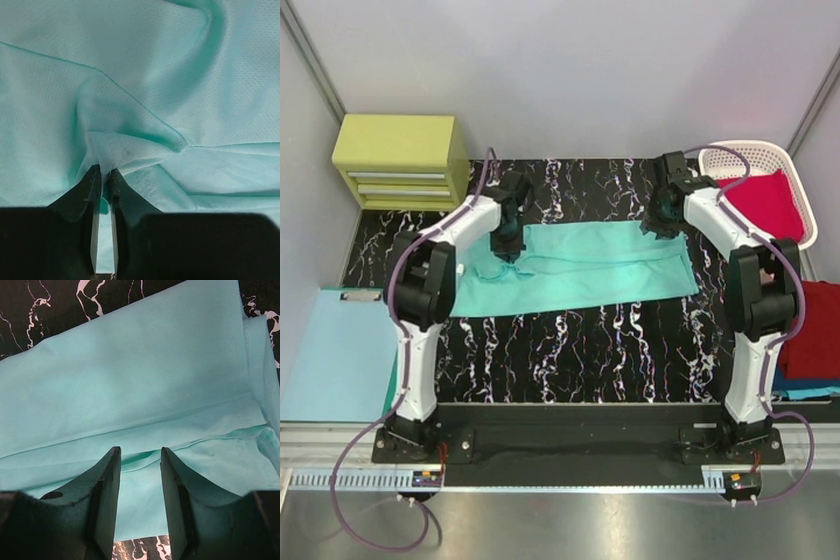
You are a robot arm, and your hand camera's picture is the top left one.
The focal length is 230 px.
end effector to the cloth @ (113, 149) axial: 0.011 m
